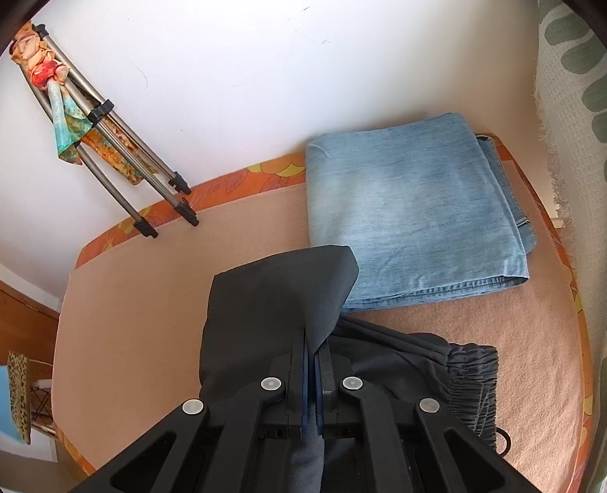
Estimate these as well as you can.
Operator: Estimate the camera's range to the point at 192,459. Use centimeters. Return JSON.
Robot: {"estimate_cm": 4.3}
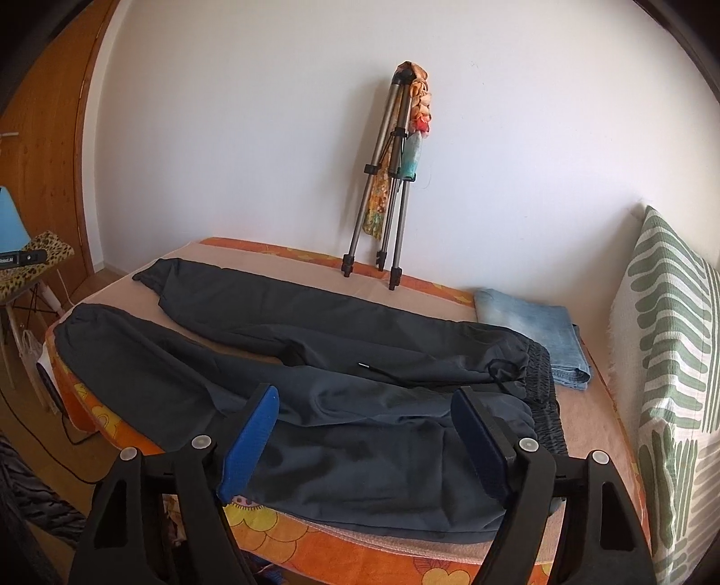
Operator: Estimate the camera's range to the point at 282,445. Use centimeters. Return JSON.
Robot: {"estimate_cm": 24.1}
